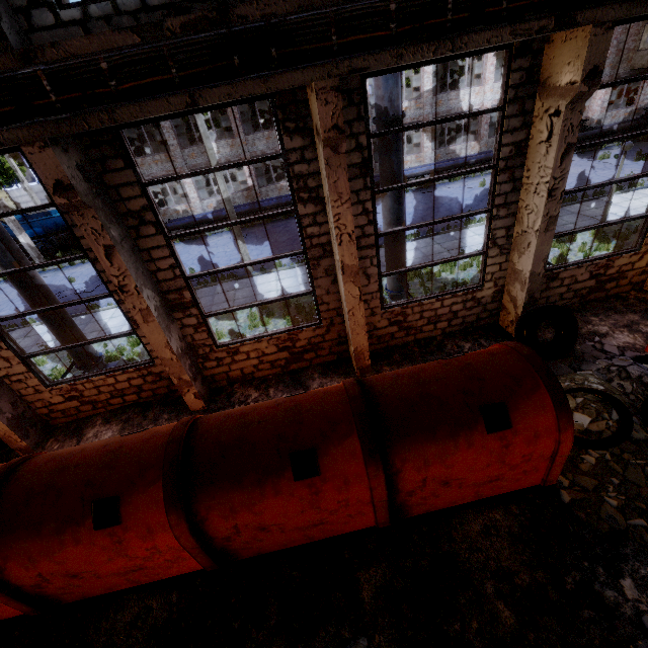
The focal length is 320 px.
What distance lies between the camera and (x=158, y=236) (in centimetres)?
680

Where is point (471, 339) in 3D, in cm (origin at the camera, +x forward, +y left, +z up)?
(916, -416, -44)

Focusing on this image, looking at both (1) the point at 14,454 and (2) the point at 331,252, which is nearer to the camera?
(2) the point at 331,252

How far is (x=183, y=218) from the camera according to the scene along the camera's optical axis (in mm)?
23812

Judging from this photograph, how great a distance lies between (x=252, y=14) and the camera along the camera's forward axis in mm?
4465

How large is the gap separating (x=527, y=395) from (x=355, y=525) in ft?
11.6

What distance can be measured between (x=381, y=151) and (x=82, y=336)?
371 inches

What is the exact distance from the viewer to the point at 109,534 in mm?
4770

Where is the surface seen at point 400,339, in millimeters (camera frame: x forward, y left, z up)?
(9367, -2210, -454)

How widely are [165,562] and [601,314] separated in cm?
1179

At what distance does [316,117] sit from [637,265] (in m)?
9.94

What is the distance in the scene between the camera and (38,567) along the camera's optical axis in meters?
4.80

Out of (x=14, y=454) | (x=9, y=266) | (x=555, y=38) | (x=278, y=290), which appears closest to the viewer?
(x=555, y=38)

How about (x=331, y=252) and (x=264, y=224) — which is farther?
(x=264, y=224)

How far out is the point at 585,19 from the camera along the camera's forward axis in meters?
5.07

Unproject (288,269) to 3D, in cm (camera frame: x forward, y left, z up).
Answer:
(1625, 180, 272)

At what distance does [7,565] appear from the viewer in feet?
15.5

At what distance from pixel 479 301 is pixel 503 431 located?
495 centimetres

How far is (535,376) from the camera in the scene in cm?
516

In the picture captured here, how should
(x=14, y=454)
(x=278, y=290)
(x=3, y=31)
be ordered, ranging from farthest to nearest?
(x=278, y=290)
(x=14, y=454)
(x=3, y=31)

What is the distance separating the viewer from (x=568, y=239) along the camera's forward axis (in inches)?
537

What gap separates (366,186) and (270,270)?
10.1m

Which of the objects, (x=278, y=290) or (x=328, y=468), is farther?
(x=278, y=290)
